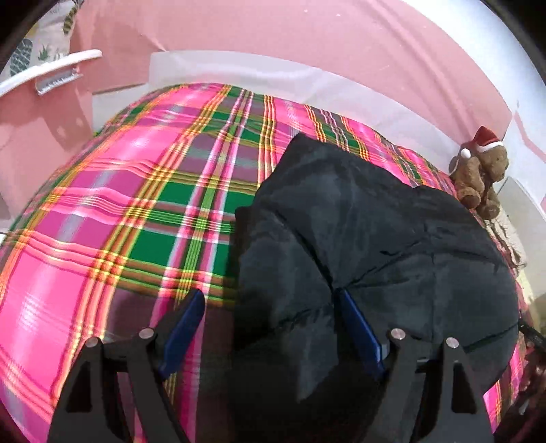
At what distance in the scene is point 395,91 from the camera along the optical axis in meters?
0.541

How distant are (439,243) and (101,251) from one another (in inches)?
11.31

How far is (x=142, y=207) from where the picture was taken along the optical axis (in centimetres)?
18.4

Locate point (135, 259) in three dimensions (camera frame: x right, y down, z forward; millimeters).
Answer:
(-110, 21, 147)

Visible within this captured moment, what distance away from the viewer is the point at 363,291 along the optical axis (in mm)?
117

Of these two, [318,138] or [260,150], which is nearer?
[260,150]

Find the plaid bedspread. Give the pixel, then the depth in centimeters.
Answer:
(119,203), 17.6 centimeters

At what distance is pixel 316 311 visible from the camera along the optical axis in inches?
4.23

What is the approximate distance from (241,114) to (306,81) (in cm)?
35.1

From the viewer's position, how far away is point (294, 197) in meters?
0.140

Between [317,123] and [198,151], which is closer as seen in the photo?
[198,151]

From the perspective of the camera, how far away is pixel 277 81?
0.573 meters

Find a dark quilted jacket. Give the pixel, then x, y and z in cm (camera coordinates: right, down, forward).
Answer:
(375, 239), at (7.4, 0.4, 13.3)

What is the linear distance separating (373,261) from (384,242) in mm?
18

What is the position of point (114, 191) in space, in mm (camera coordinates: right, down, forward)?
(-173, -48, 184)

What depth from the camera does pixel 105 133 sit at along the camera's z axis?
0.291 meters

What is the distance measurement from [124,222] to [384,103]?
856mm

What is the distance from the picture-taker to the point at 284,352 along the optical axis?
0.094m

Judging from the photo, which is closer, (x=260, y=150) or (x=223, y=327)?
(x=223, y=327)
